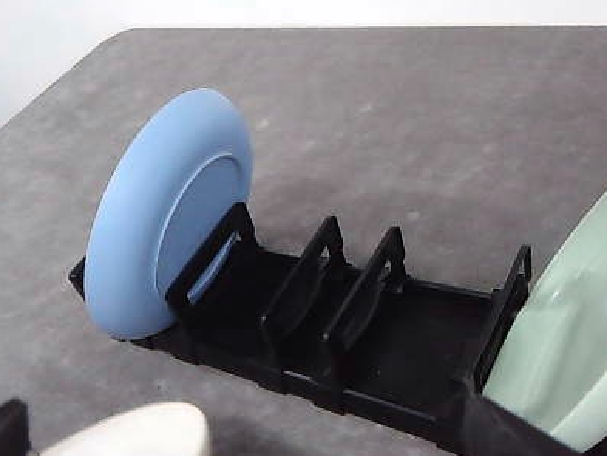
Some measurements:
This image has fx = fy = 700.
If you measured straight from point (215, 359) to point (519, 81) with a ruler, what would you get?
40.0 centimeters

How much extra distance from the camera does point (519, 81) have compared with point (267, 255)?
10.3 centimeters

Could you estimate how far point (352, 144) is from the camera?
70.1 centimeters

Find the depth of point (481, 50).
75.4 centimeters

